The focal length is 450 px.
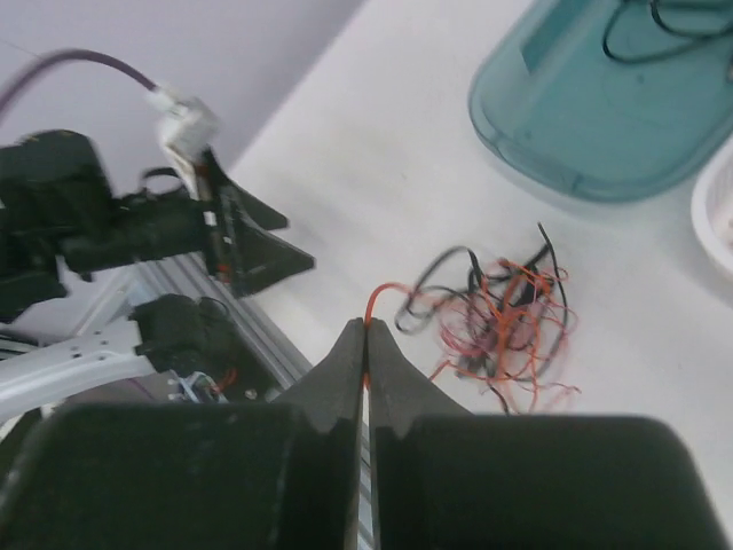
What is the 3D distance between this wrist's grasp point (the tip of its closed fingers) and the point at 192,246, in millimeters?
300

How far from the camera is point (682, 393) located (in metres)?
0.409

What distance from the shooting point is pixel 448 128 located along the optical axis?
60.9cm

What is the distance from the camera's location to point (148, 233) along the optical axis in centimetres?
37.7

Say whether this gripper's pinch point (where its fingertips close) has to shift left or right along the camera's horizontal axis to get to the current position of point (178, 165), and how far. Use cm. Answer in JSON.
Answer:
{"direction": "left", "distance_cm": 15.3}

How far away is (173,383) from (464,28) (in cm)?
68.2

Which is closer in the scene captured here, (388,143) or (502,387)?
(502,387)

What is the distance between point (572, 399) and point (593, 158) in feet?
0.896

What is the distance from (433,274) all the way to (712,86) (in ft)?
1.190

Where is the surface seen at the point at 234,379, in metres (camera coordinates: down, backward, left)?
(0.136, -0.615, 0.185)

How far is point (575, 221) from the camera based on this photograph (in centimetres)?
49.8

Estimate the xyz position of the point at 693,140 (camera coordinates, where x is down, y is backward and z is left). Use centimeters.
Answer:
(-14.9, -47.0, -34.6)

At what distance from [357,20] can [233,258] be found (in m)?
0.577

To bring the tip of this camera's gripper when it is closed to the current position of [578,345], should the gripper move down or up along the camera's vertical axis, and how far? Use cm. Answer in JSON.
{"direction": "down", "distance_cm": 4.9}

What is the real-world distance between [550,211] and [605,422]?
0.526 metres

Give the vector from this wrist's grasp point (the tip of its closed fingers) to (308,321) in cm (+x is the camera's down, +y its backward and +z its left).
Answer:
(3.7, -45.6, 7.9)

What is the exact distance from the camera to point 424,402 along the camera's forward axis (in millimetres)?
80

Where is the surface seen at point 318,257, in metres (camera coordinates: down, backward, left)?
(-0.033, -0.632, 0.069)

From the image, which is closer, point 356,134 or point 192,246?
point 192,246

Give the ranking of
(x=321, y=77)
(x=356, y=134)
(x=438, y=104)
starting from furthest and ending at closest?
1. (x=321, y=77)
2. (x=356, y=134)
3. (x=438, y=104)

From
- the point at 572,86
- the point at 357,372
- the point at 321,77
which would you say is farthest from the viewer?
the point at 321,77

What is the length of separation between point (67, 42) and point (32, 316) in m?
0.440

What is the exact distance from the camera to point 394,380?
3.59 inches

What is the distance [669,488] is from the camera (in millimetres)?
30

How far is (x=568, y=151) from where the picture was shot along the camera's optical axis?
526 mm

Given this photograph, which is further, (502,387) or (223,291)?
(223,291)

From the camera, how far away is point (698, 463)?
38.9 centimetres
